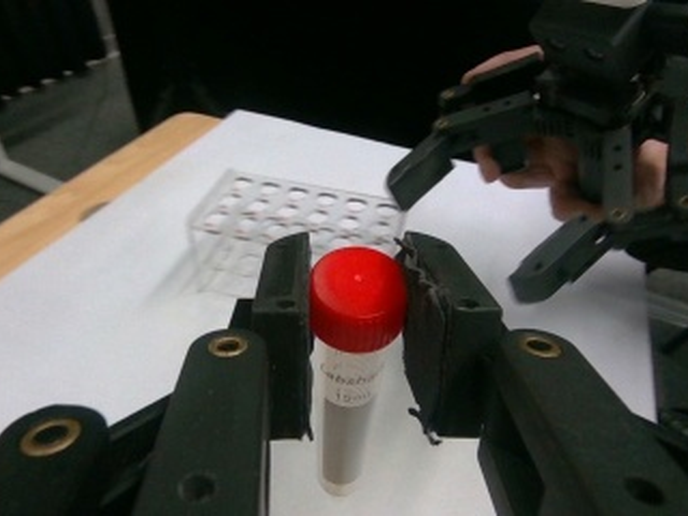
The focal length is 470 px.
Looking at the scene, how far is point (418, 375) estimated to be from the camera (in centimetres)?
8.8

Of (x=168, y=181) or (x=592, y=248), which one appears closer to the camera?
(x=592, y=248)

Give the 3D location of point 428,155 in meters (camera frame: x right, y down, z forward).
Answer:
(0.045, -0.055, 0.253)

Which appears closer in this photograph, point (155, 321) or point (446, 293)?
point (446, 293)

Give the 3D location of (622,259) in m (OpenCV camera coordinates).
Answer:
(0.253, 0.001, 0.442)

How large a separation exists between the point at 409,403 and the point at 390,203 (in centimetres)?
15.1

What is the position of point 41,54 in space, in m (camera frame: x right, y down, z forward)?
(-1.391, -0.937, 2.044)

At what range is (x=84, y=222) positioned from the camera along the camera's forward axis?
1.448ft

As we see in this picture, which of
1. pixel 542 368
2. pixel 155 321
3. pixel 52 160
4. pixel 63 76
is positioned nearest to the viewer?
pixel 542 368

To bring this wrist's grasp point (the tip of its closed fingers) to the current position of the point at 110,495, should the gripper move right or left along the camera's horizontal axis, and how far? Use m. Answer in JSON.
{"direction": "left", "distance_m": 0.031}

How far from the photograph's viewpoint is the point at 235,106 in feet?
4.77

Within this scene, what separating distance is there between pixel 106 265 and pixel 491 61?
34.2cm

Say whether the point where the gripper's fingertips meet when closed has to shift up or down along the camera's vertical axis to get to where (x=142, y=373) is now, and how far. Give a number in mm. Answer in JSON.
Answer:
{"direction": "down", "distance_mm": 74}

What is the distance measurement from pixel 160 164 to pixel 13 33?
198.3 centimetres

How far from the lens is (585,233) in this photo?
19.2 cm

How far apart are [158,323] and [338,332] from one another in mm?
304

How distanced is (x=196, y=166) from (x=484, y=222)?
12.64 inches

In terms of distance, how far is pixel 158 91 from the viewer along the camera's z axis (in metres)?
1.48

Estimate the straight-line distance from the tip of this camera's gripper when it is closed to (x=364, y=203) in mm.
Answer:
263

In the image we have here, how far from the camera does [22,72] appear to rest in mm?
1984

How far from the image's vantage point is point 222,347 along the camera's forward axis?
0.231 feet

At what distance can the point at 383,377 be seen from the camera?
0.33 metres

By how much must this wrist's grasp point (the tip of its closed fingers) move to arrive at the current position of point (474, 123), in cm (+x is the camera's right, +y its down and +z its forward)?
(6.5, -7.7, 13.3)

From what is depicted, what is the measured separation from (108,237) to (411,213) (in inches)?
11.65

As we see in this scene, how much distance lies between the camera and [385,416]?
0.31m

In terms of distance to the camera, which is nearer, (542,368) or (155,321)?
(542,368)

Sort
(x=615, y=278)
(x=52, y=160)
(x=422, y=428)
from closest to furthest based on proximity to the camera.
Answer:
(x=422, y=428)
(x=615, y=278)
(x=52, y=160)
